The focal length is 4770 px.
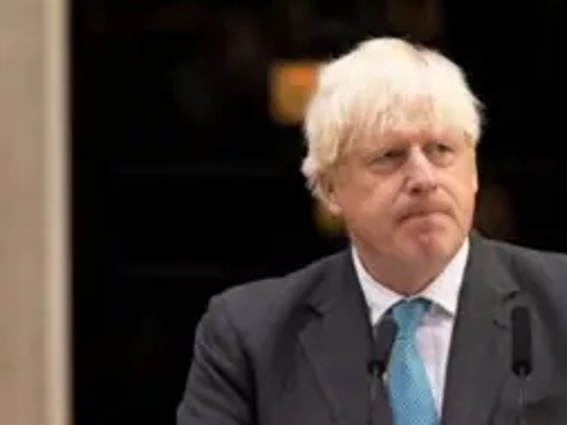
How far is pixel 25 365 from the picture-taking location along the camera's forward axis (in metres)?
10.5

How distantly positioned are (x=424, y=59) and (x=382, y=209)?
0.19 metres

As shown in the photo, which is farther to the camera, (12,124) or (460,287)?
(12,124)

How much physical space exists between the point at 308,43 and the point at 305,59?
38mm

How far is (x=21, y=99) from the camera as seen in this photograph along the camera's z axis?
10491 mm

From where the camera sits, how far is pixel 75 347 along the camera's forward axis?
36.6ft

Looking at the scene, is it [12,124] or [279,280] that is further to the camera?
[12,124]

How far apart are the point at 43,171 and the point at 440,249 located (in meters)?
5.19

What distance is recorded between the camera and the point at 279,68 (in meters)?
11.3

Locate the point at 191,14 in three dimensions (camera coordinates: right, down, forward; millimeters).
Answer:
(-218, -472, 11353)

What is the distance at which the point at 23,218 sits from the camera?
1052cm

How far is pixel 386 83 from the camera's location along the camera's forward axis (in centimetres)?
538

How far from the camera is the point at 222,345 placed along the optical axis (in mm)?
5611

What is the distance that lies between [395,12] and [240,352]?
574cm

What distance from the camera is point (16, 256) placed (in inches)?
414

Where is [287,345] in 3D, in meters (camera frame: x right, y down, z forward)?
(0.01, 0.16, 5.58)

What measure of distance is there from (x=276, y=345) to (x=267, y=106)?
225 inches

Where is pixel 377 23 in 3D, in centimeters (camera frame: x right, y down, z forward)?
(22, -45, 1130)

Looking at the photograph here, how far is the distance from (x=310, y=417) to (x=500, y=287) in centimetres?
29

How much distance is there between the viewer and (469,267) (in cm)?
561

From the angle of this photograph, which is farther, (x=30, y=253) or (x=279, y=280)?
(x=30, y=253)
